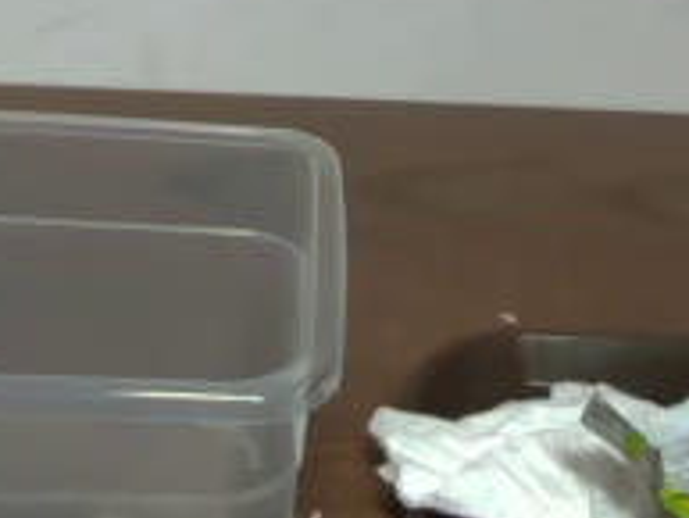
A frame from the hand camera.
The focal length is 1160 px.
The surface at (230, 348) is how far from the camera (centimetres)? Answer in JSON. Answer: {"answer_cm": 37.2}
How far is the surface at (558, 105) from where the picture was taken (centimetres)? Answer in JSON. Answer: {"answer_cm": 62.8}
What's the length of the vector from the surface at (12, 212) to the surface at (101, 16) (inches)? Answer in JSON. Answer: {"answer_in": 10.4}
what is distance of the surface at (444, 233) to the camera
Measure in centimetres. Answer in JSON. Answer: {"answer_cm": 50.2}
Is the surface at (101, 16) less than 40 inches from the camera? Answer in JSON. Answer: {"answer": true}
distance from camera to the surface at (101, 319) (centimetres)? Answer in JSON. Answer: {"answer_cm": 37.3}
